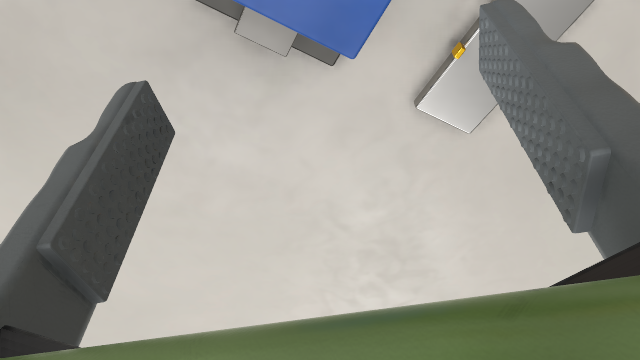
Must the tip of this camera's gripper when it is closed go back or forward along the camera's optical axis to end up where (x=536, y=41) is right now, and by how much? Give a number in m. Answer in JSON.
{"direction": "back", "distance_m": 0.038}

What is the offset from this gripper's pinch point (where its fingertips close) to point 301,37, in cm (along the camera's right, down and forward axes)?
(-0.9, -5.6, 13.4)

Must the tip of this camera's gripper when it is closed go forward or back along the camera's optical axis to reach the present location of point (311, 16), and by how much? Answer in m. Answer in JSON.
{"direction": "forward", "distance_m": 0.043}

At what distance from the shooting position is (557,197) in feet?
0.303

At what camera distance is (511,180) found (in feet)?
1.206

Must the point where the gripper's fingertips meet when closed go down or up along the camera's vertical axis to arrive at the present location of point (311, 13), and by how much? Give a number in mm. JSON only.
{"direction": "up", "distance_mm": 36}

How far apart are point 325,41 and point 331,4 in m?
0.016

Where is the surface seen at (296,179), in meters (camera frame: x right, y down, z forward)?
(-0.020, 0.000, 0.369)

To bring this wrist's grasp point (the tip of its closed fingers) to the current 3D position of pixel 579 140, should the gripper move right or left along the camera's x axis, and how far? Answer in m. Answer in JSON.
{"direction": "right", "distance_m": 0.049}

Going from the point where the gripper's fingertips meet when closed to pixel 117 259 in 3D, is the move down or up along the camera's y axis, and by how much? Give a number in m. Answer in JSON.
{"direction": "down", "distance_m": 0.054}

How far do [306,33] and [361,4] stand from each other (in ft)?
0.086

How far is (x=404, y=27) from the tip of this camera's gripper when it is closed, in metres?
0.162

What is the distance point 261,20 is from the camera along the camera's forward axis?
0.831ft

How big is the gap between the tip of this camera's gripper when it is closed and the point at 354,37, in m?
0.059

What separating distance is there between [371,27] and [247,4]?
0.053m

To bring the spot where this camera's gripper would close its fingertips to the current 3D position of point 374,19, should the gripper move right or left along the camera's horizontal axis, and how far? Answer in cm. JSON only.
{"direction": "right", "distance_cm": 2.6}

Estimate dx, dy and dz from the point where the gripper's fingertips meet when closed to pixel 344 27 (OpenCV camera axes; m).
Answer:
(0.013, -0.031, 0.046)

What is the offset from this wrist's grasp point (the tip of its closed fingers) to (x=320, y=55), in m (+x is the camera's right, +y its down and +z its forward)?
(0.003, -0.047, 0.143)

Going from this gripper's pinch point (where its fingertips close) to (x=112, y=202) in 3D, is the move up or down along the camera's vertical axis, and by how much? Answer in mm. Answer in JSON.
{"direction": "down", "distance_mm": 40}

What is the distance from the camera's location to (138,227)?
411 mm
